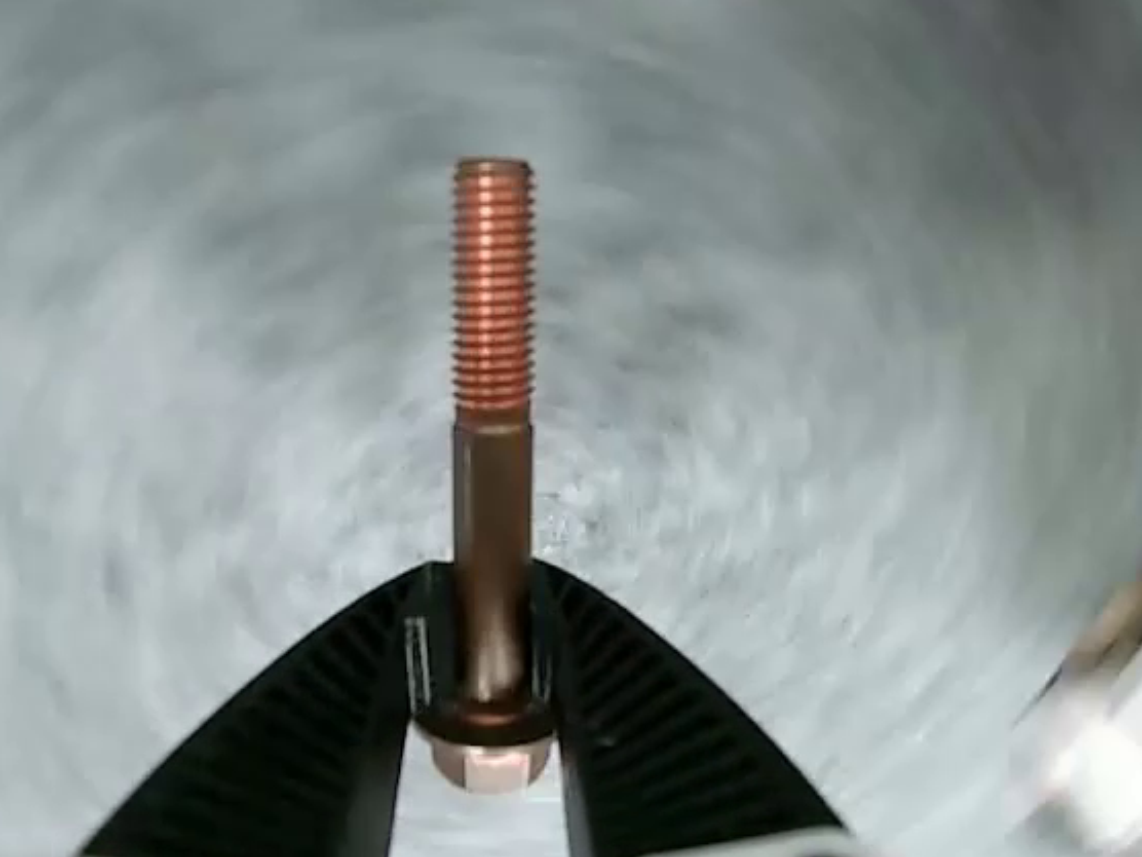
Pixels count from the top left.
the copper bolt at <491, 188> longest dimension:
6.8 cm
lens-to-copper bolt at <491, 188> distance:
10.7 cm
